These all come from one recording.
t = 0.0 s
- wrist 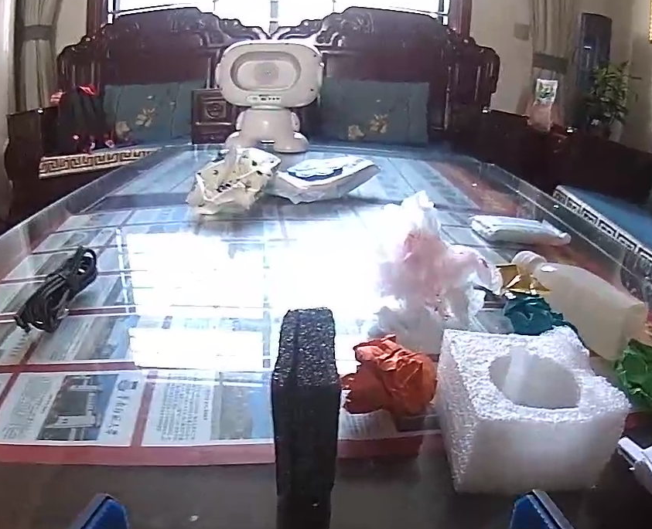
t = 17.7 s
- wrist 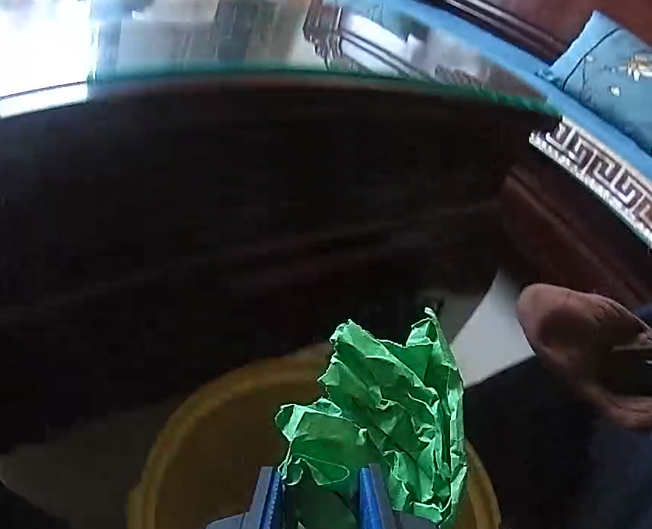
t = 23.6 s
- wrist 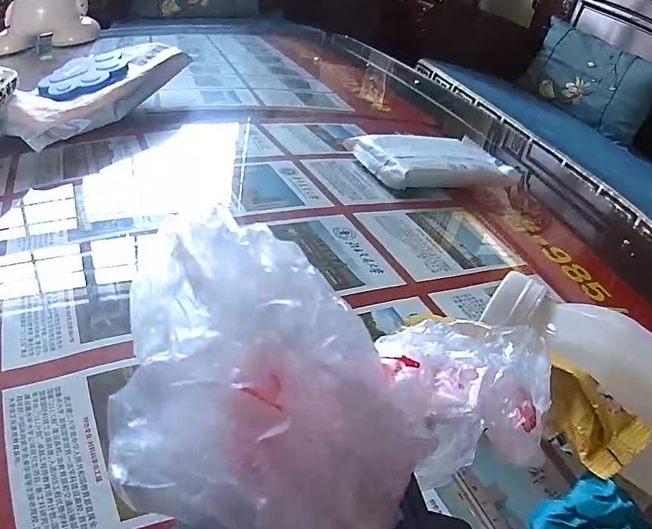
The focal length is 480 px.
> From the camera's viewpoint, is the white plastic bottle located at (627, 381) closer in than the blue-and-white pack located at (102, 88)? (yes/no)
yes
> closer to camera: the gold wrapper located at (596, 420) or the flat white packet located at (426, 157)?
the gold wrapper
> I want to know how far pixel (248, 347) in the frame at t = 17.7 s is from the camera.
around 15.4 inches
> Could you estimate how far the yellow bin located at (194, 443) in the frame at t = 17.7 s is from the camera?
around 13.9 inches
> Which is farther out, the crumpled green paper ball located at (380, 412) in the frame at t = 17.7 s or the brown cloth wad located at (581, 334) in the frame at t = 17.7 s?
the brown cloth wad
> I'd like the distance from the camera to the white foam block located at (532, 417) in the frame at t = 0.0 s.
around 7.6 inches
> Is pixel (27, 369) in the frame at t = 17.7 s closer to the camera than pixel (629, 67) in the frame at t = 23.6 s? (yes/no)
yes
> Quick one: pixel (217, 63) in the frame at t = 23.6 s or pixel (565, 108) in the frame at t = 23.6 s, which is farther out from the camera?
pixel (565, 108) in the frame at t = 23.6 s
